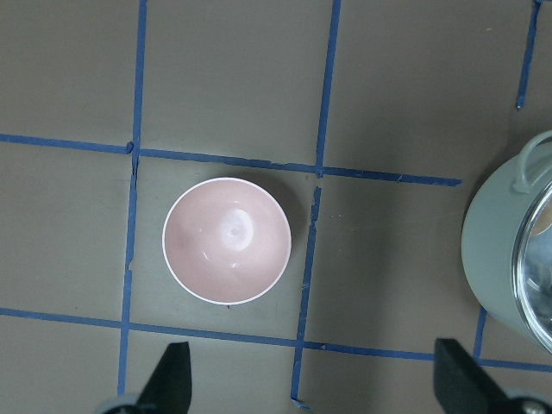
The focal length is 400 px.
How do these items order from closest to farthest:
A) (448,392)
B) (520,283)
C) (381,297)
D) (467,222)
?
(448,392) → (520,283) → (467,222) → (381,297)

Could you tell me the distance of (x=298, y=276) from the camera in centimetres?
53.1

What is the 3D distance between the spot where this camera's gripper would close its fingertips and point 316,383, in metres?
0.430

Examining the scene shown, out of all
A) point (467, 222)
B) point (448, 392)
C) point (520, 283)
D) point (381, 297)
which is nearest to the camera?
point (448, 392)

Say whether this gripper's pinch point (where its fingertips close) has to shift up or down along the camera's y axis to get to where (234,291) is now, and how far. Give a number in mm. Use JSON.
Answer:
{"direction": "down", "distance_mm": 45}

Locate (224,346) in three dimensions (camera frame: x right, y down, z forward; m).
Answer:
(-0.073, 0.188, 0.545)

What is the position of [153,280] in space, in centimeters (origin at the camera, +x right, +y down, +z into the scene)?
(-16.7, 9.7, 53.7)

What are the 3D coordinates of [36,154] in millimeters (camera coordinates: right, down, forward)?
(-315, -70, 521)

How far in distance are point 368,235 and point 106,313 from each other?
0.369 metres

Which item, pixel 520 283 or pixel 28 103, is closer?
pixel 520 283

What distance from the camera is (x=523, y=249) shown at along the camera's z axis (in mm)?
390

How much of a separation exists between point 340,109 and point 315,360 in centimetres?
33.4

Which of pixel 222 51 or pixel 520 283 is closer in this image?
pixel 520 283

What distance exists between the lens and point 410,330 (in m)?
0.536

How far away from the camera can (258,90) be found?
1.655 feet

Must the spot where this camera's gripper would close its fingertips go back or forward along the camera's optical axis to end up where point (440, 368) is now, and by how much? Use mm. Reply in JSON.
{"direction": "back", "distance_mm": 20}

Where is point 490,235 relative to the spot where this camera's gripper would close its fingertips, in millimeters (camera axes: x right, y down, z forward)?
(220, -27, 279)

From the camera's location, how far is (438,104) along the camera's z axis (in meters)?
0.501

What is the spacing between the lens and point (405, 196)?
0.515 meters

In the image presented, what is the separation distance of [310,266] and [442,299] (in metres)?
0.179

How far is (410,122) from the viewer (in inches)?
19.86

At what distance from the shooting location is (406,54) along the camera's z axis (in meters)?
0.495

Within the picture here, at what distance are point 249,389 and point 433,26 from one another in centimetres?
53.0

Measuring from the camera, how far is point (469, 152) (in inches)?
19.96

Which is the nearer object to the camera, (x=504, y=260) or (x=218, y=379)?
(x=504, y=260)

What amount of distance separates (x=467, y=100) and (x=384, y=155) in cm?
12.2

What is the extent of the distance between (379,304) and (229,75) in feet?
1.167
